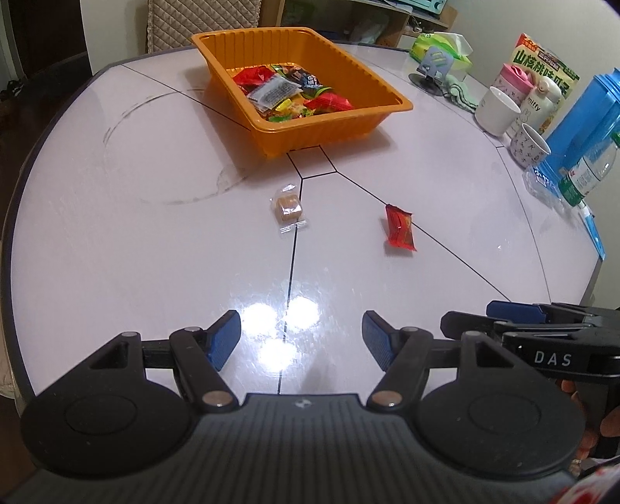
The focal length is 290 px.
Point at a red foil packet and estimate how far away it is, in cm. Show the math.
Location: (400, 231)
Opposite edges: (399, 207), (401, 248)
Apparent size = √((401 − 399)² + (248 − 207)²) = 41 px
Actual size ≈ 4.2 cm
Distance from the camera = focal length × actual size ÷ apparent size = 290 × 4.2 ÷ 41 = 29.7 cm
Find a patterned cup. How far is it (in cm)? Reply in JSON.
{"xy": [529, 145], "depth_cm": 41.8}
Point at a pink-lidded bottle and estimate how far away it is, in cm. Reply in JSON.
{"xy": [515, 77], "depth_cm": 43.6}
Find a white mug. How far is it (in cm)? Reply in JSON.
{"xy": [496, 110], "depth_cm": 44.0}
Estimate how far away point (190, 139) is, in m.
0.308
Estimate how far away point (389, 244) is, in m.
0.289
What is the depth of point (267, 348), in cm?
21.7
